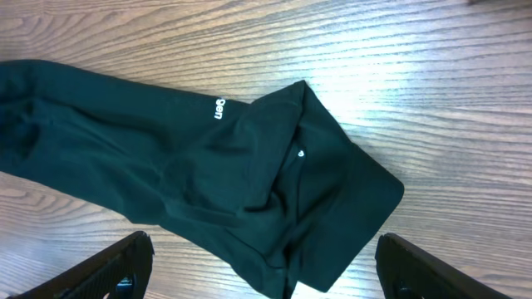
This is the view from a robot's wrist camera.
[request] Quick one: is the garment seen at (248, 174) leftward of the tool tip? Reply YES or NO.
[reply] YES
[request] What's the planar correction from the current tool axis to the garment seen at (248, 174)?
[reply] 0.019 meters left / 0.083 meters down
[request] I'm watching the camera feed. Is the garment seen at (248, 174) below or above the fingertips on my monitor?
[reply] above
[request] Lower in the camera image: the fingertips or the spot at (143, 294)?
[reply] the spot at (143, 294)
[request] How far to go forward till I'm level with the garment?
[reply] 0.193 meters
